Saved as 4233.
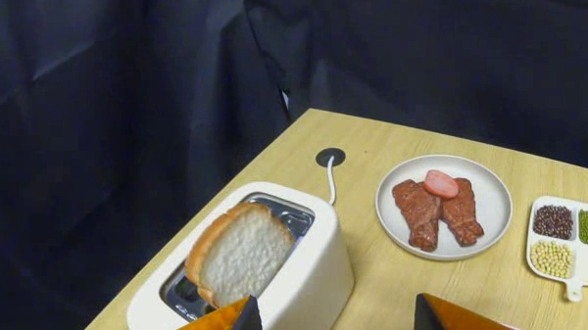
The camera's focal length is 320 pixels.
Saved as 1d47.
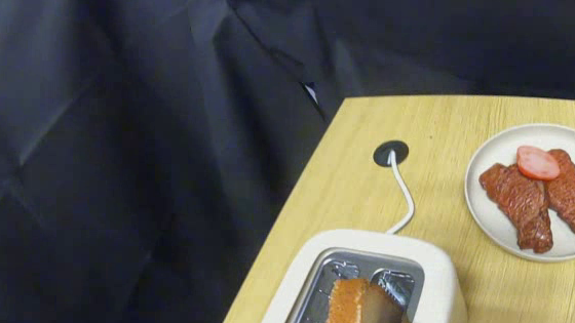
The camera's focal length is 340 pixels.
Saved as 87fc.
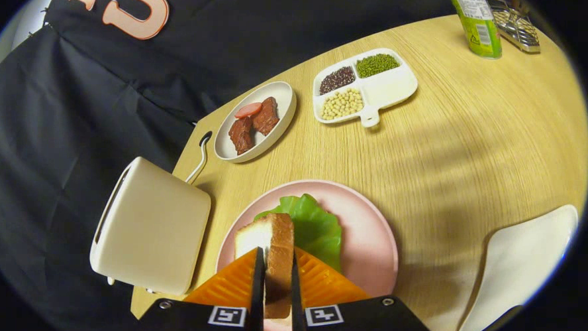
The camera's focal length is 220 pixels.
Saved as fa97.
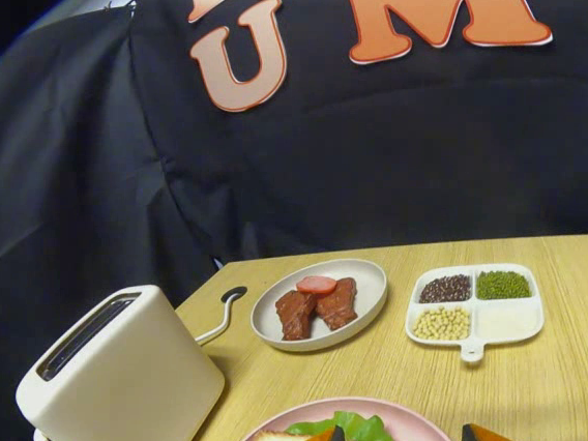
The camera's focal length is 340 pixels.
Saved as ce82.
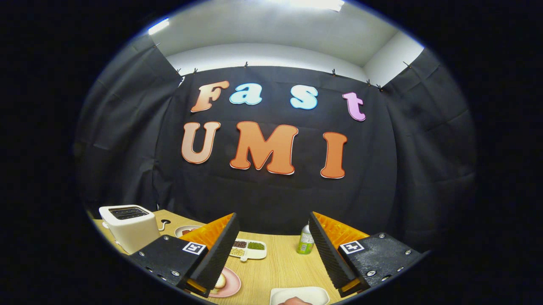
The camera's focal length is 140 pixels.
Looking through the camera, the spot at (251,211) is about 0.719 meters away.
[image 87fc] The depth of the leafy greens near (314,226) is 0.192 meters.
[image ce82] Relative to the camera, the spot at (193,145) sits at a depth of 0.846 meters.
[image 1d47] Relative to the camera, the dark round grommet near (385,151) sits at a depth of 0.500 meters.
